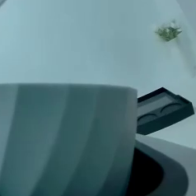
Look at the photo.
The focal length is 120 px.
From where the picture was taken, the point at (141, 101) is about 27.6 in away.
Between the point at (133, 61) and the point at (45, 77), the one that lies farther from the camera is the point at (45, 77).
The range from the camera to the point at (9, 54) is 36.4 in.
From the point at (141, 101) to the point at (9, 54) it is 45.7 in.
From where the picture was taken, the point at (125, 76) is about 32.5 in away.
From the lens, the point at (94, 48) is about 31.4 in away.
